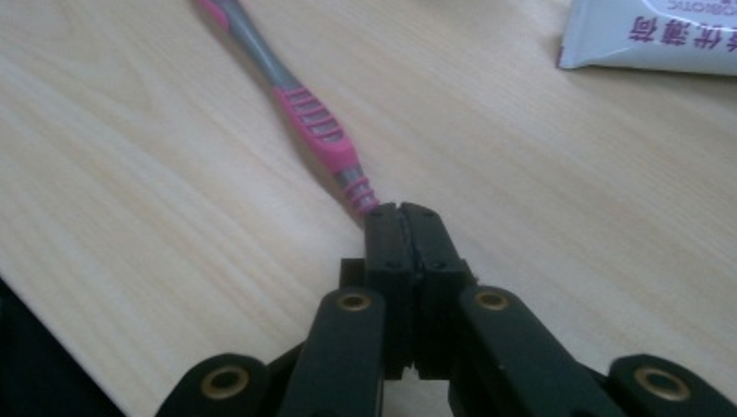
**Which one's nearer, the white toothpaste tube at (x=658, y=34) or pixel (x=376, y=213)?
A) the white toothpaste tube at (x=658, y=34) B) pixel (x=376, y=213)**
B

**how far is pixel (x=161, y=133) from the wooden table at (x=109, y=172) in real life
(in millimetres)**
20 millimeters

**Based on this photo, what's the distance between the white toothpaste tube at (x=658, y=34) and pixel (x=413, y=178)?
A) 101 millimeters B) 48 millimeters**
A

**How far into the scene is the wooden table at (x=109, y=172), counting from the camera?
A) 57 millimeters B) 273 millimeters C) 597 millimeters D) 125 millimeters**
D

